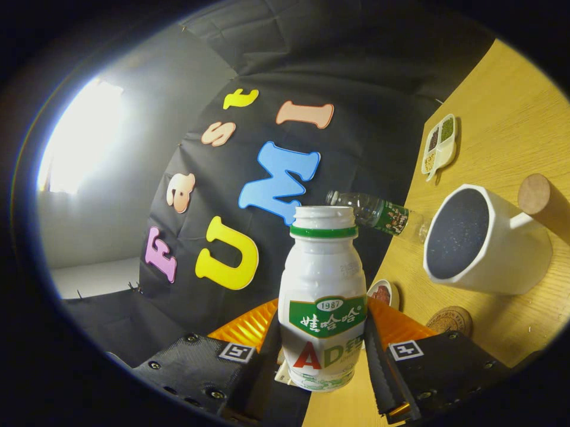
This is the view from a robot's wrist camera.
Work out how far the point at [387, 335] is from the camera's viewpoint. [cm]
It's roughly 7.0 cm from the lens.

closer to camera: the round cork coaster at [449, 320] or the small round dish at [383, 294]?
The round cork coaster is the nearer one.

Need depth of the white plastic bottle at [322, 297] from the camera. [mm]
About 88 mm from the camera.

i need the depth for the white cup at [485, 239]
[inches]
1.9 in, roughly.

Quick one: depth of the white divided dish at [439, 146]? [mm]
I'd estimate 316 mm.

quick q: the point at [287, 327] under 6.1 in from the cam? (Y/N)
Y

